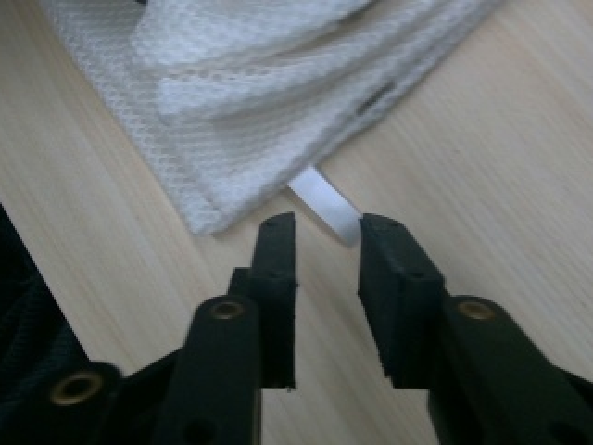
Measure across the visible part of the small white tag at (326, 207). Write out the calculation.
True size ≈ 1.0 cm
Opposite edges: (318, 216), (339, 195)
Size in pixels = √((339 - 318)² + (216 - 195)²) = 30 px
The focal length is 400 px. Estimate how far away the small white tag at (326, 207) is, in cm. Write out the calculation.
Depth = focal length · true size / size in pixels = 400 · 1.0 / 30 = 13.3 cm
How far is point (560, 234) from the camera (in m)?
0.129
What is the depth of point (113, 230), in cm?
15.3
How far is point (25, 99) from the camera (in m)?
0.165
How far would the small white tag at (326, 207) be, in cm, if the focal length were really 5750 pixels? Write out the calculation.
Depth = focal length · true size / size in pixels = 5750 · 1.0 / 30 = 191.7 cm
